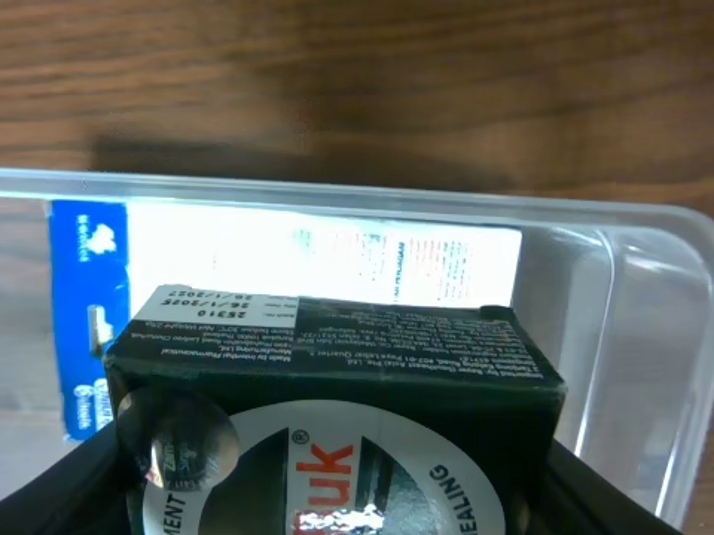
the depth at the point at (384,167)?
=> 7.8 in.
Check the photo: how much farther is the point at (713,76) than the point at (85,263)?
=> 1.3 in.
From where this photo was taken, how far away is the point at (671,253)?
=> 8.5 in.
Which of the two, the point at (390,467) or the point at (277,208), is further from the camera?
=> The point at (277,208).
Tell me the distance from the viewpoint to the point at (232,260).
=> 6.7 in.
